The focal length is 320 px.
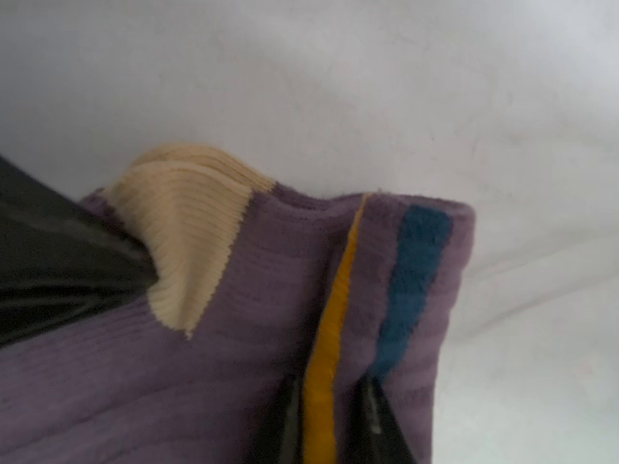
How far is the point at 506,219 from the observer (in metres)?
0.12

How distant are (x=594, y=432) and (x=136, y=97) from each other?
231mm

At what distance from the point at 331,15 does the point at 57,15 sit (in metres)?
0.07

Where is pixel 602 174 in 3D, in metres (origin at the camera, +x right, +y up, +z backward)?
(0.130, 0.024, -0.133)

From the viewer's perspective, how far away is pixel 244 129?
0.315 feet

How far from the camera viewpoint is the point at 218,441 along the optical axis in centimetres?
9.5

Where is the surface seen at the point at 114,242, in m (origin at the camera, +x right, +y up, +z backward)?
(-0.041, -0.002, -0.071)

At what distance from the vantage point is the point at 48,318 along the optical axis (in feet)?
0.23

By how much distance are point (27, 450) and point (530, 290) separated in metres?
0.17

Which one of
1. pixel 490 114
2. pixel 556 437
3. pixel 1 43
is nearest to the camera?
pixel 1 43

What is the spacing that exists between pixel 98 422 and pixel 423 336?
0.284ft

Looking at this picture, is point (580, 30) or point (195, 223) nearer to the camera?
point (195, 223)

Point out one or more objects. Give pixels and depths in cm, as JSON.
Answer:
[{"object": "table", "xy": [575, 88], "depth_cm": 12.4}]

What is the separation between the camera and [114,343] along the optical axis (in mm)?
87

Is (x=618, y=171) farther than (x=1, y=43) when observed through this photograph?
Yes

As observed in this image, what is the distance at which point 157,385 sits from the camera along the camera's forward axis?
9.3 centimetres

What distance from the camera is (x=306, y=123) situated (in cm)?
10.0

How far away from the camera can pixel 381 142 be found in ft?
0.35
